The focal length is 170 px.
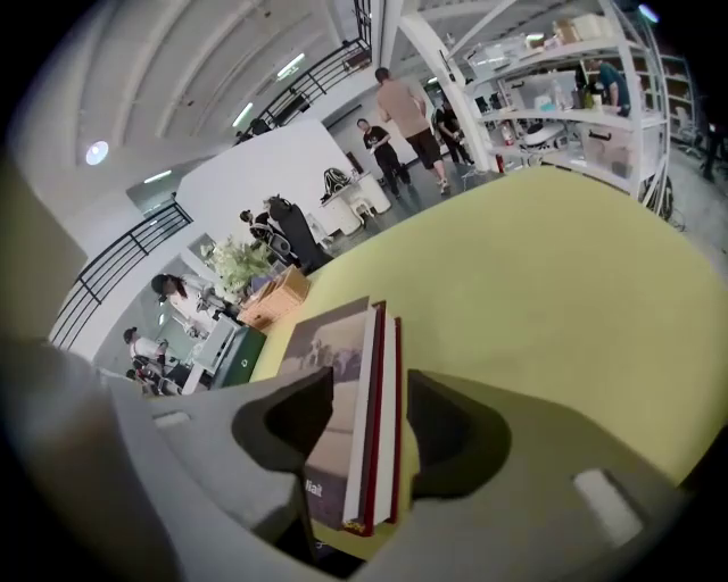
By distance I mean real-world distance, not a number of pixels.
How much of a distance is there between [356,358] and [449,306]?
0.16 m

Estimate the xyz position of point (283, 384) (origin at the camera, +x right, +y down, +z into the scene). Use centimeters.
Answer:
(-3.9, 4.6, 6.8)

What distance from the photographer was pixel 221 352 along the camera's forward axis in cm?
85.4

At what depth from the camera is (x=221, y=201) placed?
2.78 metres

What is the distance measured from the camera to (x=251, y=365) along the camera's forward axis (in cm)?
44.7

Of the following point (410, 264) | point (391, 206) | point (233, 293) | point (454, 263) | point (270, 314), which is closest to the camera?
point (454, 263)

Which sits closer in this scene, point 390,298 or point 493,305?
point 493,305

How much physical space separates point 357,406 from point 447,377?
0.332ft

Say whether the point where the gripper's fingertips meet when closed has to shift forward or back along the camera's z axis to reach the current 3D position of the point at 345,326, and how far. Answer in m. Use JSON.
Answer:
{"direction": "forward", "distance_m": 0.104}

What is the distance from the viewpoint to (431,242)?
1.200 feet

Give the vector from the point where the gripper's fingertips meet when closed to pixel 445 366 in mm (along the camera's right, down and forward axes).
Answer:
(102, 48, 84)

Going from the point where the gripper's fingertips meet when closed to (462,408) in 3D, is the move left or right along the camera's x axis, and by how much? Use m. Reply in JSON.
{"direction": "right", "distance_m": 0.041}

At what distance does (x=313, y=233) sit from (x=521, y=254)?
3.56 m

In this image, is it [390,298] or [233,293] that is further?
[233,293]

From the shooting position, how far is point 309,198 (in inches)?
115.11

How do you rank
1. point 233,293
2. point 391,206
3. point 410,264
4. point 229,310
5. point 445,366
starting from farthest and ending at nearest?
1. point 391,206
2. point 229,310
3. point 233,293
4. point 410,264
5. point 445,366

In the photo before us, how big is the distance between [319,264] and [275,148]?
2.71 meters

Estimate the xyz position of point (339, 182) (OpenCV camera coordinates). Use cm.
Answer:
(-48.5, -174.8, 263.7)

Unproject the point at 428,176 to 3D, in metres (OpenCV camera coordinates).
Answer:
(1.187, -2.150, 2.962)

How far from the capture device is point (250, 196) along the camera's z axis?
2.79 m

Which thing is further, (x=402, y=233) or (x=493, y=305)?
(x=402, y=233)

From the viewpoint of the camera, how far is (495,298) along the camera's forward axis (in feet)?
0.67

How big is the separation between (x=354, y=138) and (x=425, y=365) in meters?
5.43

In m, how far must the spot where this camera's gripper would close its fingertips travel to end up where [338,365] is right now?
0.09

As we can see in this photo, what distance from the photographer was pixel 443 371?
188 millimetres

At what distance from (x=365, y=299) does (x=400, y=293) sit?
0.11 metres

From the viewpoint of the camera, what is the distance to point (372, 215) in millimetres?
3035
